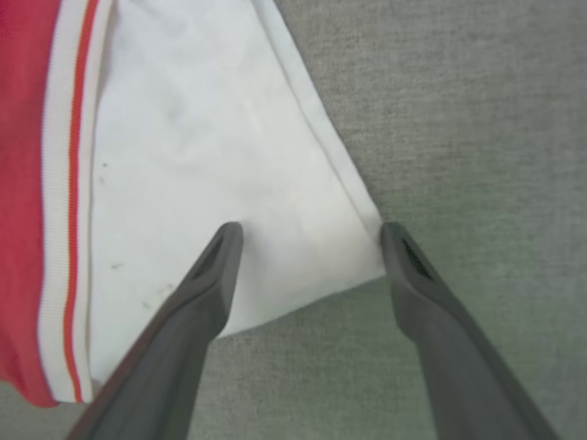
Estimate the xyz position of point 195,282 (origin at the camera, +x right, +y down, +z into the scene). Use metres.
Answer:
(-0.023, 0.015, 0.084)

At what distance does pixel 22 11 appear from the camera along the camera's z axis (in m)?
0.118

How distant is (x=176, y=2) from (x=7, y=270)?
0.118 meters

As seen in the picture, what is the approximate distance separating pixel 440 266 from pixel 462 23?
7.8 centimetres

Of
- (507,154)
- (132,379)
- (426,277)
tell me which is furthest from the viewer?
(507,154)

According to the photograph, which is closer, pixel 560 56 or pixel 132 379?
pixel 132 379

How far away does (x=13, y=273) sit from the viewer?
0.135 m

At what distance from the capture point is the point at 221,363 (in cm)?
12.9

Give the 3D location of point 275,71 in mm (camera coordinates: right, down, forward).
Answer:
(-6, -48, 113)

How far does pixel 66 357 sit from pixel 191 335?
3.71 inches

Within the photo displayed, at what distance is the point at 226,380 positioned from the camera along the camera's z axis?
0.129 m

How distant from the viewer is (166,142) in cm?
12.0

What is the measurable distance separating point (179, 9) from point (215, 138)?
44mm

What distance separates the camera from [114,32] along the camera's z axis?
0.386ft

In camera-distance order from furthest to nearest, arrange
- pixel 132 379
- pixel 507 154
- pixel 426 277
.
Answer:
pixel 507 154 > pixel 426 277 > pixel 132 379

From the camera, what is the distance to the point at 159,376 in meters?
0.064

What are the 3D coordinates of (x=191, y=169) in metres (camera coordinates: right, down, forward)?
(-0.035, -0.017, 0.121)

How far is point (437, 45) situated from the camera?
0.107m

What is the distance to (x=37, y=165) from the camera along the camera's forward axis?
0.125m

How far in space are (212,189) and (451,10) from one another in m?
0.097

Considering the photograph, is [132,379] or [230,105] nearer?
[132,379]

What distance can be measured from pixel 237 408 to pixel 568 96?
154 millimetres

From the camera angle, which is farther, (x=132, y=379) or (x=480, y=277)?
(x=480, y=277)
